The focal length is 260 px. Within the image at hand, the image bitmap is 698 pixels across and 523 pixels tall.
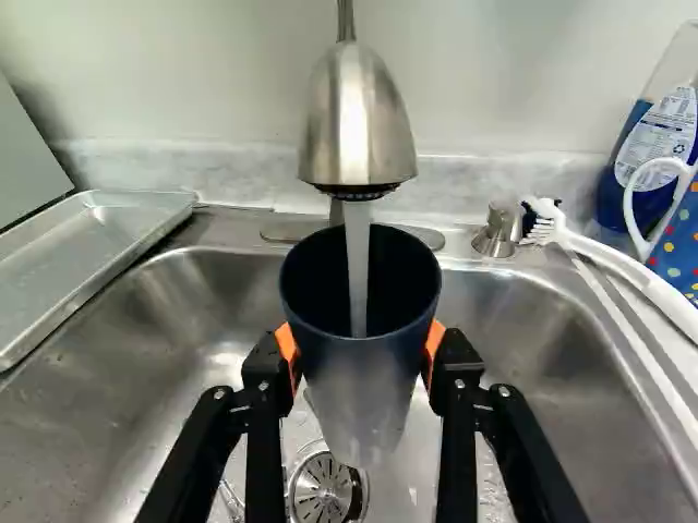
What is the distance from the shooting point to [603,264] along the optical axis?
0.996ft

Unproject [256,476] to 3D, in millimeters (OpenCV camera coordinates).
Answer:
(-35, 69, 86)

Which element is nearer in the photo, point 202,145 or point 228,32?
point 228,32

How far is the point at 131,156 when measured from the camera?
420mm

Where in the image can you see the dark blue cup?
(366, 382)

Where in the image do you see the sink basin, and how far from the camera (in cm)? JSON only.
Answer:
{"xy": [589, 360], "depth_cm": 25.8}

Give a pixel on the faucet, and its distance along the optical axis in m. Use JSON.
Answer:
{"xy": [356, 121], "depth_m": 0.097}

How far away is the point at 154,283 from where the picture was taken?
339 mm

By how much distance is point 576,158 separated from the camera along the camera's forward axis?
1.149 feet

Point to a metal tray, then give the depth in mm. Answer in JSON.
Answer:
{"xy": [87, 254], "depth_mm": 349}

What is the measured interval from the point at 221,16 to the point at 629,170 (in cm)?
52.4

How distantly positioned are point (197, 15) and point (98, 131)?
0.905 ft

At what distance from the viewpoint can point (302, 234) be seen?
36.6cm

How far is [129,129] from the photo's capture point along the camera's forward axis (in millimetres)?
415

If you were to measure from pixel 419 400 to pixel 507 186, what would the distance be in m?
0.345

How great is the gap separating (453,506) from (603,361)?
260 millimetres

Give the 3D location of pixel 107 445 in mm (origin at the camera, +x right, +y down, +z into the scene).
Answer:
(-296, 203, 294)

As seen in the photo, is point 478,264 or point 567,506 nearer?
point 567,506

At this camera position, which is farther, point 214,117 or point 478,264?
point 214,117

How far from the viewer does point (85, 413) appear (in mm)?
272

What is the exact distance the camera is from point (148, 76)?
363mm
